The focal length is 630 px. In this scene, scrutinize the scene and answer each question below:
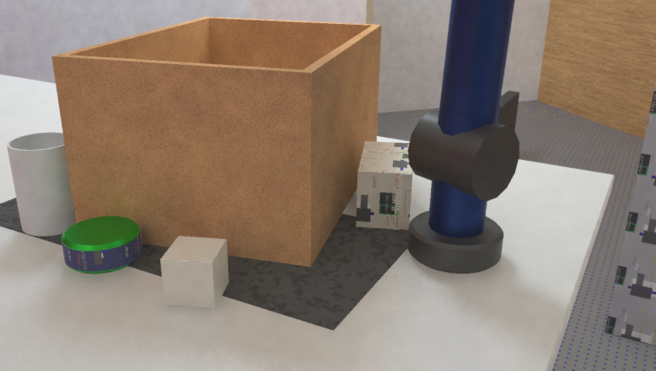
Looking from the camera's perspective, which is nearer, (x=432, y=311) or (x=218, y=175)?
(x=432, y=311)

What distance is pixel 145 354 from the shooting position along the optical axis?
0.561 meters

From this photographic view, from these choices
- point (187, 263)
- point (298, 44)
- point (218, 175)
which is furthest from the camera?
point (298, 44)

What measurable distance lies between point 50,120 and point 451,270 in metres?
0.925

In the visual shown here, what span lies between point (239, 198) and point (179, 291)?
12.9cm

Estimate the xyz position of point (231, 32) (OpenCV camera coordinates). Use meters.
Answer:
(-0.160, -0.255, 1.045)

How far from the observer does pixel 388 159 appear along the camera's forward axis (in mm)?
825

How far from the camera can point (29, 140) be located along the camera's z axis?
795 mm

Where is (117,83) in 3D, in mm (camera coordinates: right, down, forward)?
(-230, -112, 690)

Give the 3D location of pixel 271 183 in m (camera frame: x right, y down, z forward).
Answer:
(-0.061, -0.002, 0.686)

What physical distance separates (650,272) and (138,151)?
1.629 meters

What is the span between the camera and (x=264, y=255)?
2.366 feet

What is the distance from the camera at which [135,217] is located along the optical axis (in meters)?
0.748

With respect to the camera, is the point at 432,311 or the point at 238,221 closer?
the point at 432,311

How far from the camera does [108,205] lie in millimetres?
753

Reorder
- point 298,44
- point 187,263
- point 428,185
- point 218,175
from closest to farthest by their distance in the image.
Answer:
1. point 187,263
2. point 218,175
3. point 428,185
4. point 298,44

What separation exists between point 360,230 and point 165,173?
9.90 inches

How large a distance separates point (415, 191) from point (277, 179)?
311 millimetres

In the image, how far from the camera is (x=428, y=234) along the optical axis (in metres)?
0.712

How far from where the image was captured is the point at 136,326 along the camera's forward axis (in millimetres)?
601

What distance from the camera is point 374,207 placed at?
2.615ft

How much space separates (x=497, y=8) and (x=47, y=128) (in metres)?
0.922
